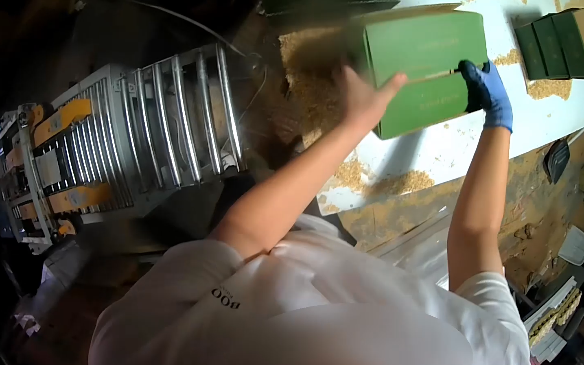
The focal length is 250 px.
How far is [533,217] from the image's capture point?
1584mm

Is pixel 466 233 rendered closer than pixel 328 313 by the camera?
No

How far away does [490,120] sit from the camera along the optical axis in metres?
0.336

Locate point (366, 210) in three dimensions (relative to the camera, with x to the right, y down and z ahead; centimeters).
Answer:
(45.4, 17.8, 149.6)

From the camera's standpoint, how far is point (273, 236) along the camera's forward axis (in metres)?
0.374

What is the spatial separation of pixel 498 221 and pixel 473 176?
0.094 meters

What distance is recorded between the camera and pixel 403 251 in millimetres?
1402

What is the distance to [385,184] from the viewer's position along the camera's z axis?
0.617 meters

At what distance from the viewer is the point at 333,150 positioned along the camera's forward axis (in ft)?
1.176

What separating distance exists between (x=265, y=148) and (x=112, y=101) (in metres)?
0.869

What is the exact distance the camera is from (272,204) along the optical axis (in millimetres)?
360

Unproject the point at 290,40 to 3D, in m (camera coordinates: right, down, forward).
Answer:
(-0.012, -0.322, 0.504)

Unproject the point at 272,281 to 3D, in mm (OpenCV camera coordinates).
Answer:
(-22, 104, 249)

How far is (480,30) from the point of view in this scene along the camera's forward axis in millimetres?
282

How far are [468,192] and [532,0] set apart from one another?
920 mm

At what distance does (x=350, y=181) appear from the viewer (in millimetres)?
611

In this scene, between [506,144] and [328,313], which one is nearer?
[328,313]

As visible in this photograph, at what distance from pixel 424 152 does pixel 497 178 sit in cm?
28.6

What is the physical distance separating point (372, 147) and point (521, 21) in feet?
2.483

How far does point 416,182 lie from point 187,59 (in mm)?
753
